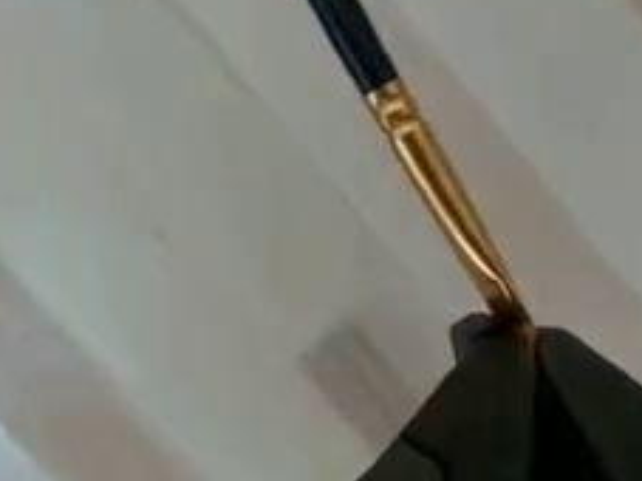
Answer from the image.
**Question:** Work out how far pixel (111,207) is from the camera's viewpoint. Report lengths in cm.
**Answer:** It's roughly 26.7 centimetres from the lens.

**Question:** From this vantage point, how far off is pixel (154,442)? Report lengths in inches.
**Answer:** Around 11.3 inches.

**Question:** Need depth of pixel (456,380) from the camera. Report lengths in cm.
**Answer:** Estimated at 8.9 centimetres.

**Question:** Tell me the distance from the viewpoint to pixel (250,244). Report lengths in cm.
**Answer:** That's 25.8 centimetres.

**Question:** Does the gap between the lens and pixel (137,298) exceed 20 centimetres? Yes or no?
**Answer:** yes

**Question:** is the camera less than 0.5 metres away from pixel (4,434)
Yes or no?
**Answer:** yes

